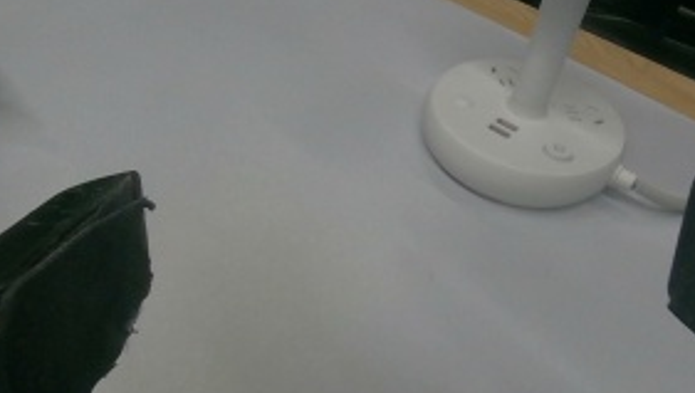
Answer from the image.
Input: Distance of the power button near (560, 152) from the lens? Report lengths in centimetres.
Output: About 29.0 cm from the camera.
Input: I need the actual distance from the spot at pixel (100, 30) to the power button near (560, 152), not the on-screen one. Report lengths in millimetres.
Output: Looks like 336 mm.
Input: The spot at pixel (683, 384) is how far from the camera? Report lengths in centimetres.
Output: That's 23.4 cm.
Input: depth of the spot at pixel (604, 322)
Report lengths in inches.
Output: The camera is 9.9 in from the spot at pixel (604, 322).
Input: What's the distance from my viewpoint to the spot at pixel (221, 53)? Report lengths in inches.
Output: Close to 15.4 in.
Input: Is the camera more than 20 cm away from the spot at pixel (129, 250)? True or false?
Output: False.
